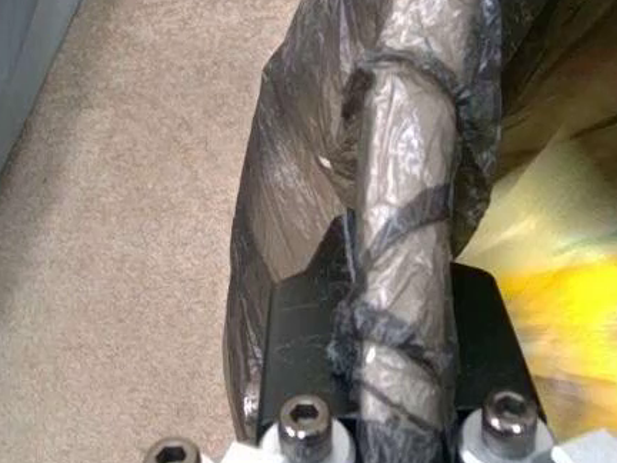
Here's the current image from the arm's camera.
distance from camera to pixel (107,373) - 0.60 meters
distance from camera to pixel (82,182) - 0.74 meters
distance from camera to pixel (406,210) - 0.11 meters
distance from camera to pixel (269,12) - 0.87 meters
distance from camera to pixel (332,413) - 0.11 meters
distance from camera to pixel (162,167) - 0.74 meters
